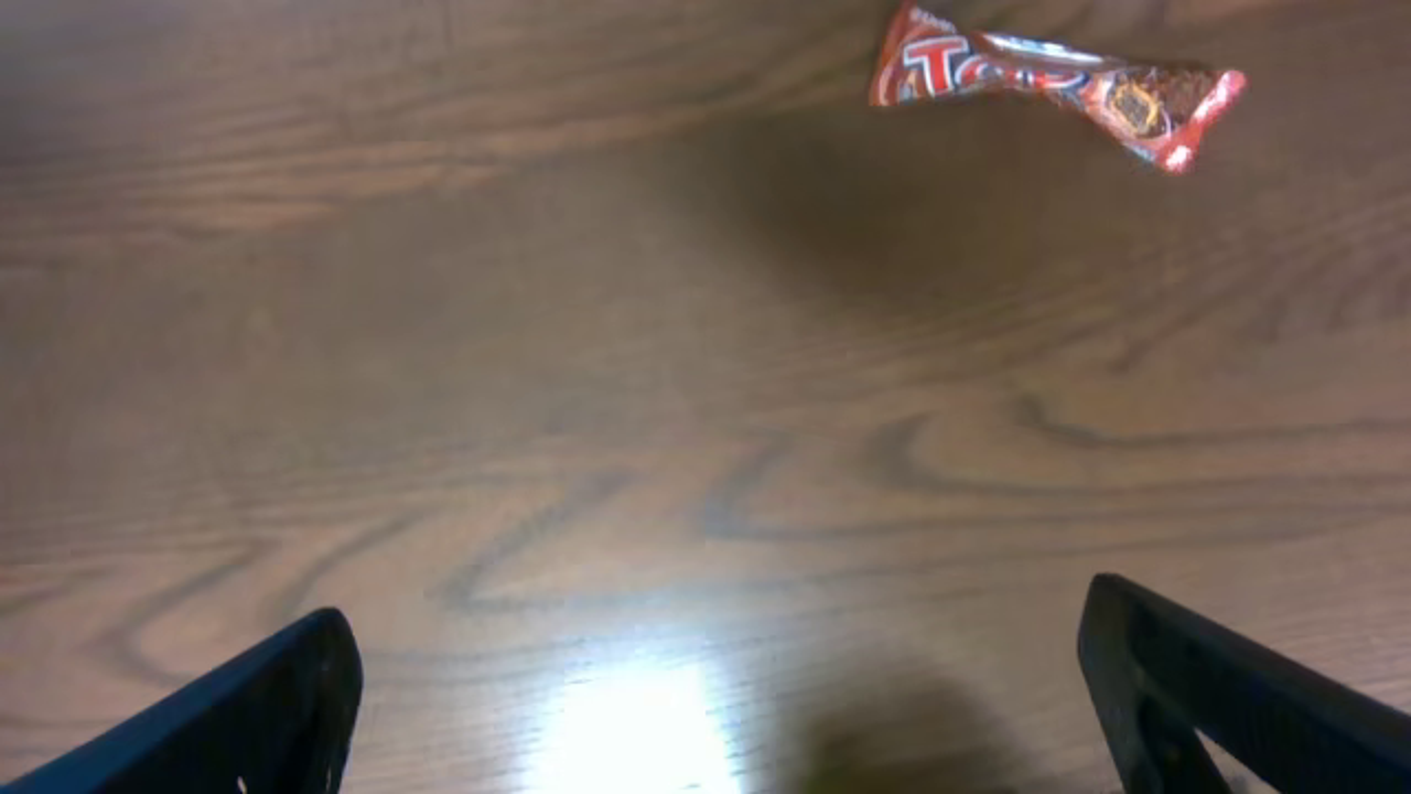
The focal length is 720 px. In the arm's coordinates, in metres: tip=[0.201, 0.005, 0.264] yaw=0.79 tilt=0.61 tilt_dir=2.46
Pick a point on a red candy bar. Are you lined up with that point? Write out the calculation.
Red candy bar: pixel (1154, 102)
Spot straight below the gripper: (738, 558)
Offset right in the picture ~ 0.210 m
Offset up in the picture ~ 0.227 m
Picture right, in the arm's axes = (cos(yaw), sin(yaw)) = (cos(0.79), sin(0.79)) = (0.704, 0.710)
Picture up, in the arm's axes = (-sin(yaw), cos(yaw)) = (-0.710, 0.704)
Move = offset right * picture right + offset up * picture up = 0.210 * (0.704, 0.710) + 0.227 * (-0.710, 0.704) = (-0.013, 0.309) m
Goal = tip + move = (0.201, 0.005) + (-0.013, 0.309) = (0.188, 0.314) m
Length of the move = sqrt((-0.013)**2 + 0.309**2) = 0.309 m
Lined up (within 0.02 m)? 0.309 >= 0.02, so no
